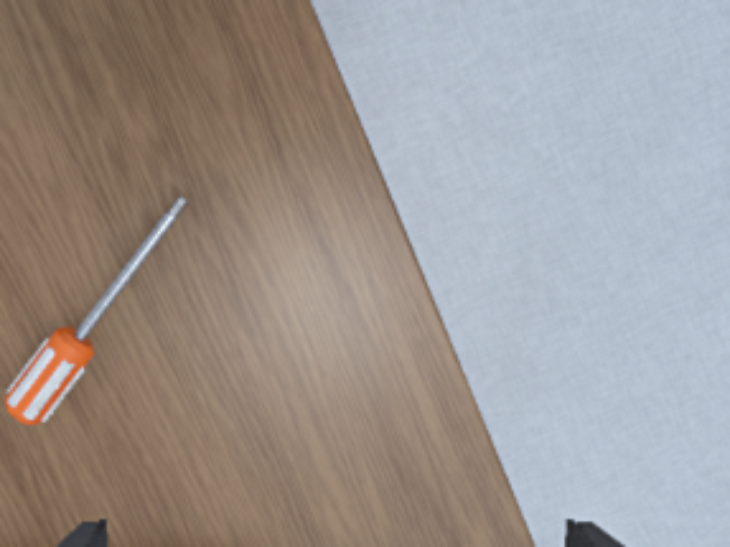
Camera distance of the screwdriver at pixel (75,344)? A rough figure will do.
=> The depth is 41cm.
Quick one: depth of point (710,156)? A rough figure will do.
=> I'd estimate 120cm.
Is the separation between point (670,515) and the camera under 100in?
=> Yep
